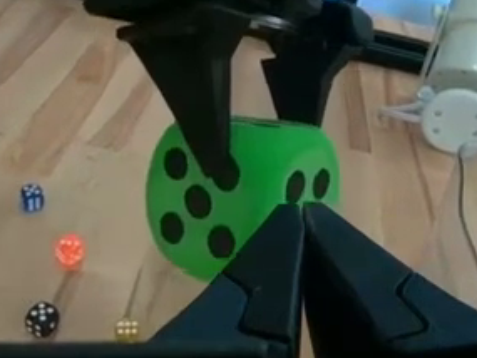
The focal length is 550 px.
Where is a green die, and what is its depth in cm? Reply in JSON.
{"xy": [205, 219], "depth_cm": 26.5}
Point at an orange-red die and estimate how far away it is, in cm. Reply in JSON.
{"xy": [71, 246], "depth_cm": 34.8}
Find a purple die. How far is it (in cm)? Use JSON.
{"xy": [30, 191], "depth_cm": 37.9}
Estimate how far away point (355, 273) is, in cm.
7.7
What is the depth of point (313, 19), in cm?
32.3
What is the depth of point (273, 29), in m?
0.30
